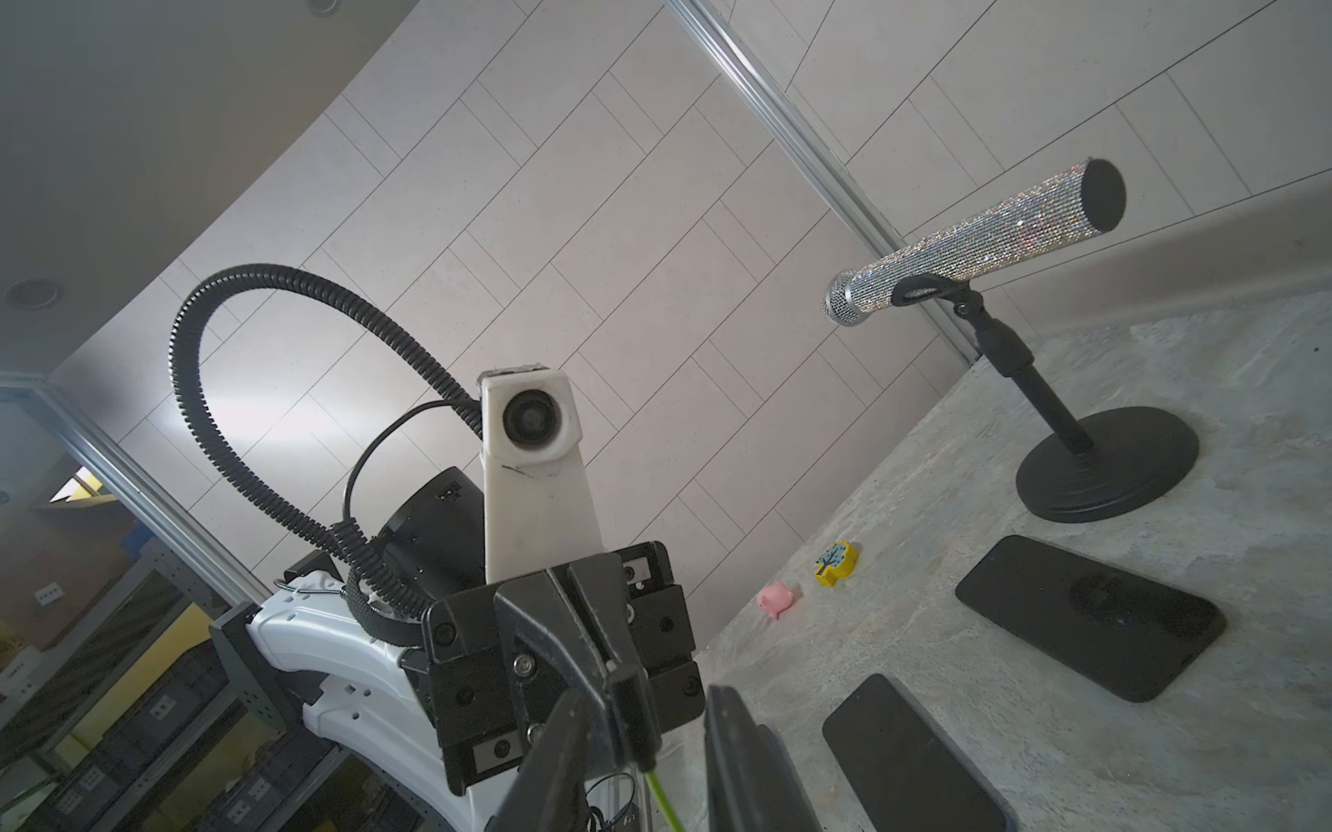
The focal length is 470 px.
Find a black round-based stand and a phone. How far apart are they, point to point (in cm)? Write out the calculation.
Black round-based stand: pixel (1107, 480), depth: about 35.9 cm
Phone: pixel (1126, 628), depth: about 28.7 cm
Offset in the image plane: about 9.9 cm
Depth offset = 35.9 - 28.7 = 7.2 cm
Total distance = sqrt(offset in the image plane^2 + depth offset^2) = sqrt(9.9^2 + 7.2^2) = 12.2 cm
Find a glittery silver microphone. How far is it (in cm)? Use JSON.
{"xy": [1070, 209], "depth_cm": 26.0}
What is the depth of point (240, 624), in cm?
35.7
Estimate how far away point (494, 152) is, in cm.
70.2
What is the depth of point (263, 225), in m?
0.699
